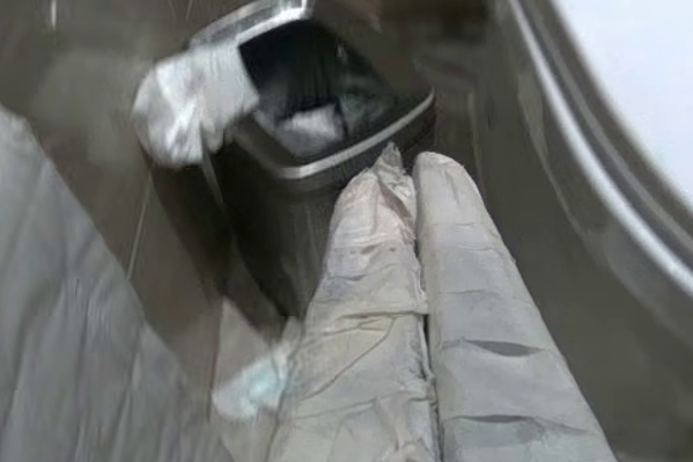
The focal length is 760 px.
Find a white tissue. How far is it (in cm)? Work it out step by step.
Position in the image: (198, 94)
Edges: (137, 130), (250, 80)
Size in pixels = sqrt((250 - 137)**2 + (130 - 80)**2) = 124 px
Real size ~ 10.4 cm
Depth = focal length * real size / size in pixels = 760 * 10.4 / 124 = 63.7 cm
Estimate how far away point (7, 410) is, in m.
0.231
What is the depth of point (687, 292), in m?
0.392
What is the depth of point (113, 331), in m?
0.315
